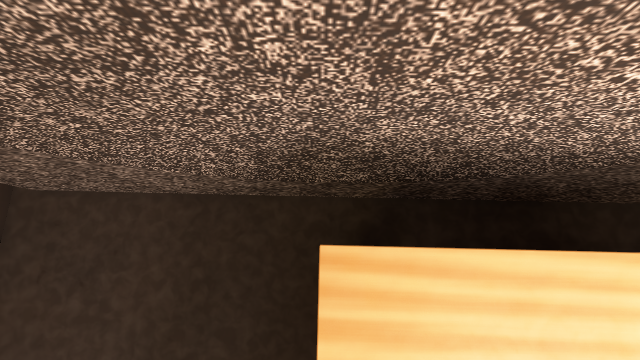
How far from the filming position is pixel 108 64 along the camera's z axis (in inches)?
14.29

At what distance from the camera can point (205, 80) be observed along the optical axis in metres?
0.392

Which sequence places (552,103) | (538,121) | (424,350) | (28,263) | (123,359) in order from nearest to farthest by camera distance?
(424,350)
(552,103)
(538,121)
(123,359)
(28,263)

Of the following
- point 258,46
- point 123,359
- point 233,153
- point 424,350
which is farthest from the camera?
point 123,359

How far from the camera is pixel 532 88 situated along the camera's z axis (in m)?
0.391

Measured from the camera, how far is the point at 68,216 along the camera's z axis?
115.2 centimetres

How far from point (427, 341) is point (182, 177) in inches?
29.82

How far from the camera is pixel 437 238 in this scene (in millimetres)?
1124

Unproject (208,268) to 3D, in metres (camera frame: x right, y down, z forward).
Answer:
(-0.372, 0.295, 1.109)

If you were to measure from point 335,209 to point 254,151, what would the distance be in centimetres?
54.4

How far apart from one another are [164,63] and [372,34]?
222 mm

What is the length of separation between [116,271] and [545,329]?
1196mm

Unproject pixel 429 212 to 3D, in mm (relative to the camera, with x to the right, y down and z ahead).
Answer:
(376, 112, 1143)

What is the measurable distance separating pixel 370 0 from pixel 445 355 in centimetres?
36.6

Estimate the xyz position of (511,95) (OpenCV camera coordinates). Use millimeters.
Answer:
(236, -104, 409)

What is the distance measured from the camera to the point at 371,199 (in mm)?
1155

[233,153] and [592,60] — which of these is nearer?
[592,60]

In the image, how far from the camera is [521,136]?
545 millimetres

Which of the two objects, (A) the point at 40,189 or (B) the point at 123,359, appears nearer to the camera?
(B) the point at 123,359

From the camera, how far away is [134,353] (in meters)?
1.054

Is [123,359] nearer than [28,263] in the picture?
Yes

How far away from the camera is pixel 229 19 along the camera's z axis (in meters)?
0.288

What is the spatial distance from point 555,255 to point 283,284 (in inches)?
33.40
